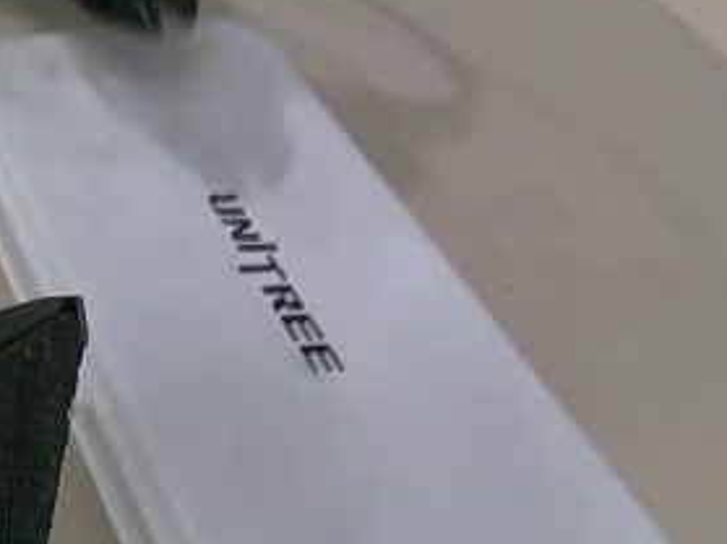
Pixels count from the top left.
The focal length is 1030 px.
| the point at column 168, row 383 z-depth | 8.3 in |
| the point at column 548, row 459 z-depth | 8.7 in |
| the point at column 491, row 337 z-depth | 9.4 in |
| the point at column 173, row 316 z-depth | 8.7 in |
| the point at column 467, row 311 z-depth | 9.5 in |
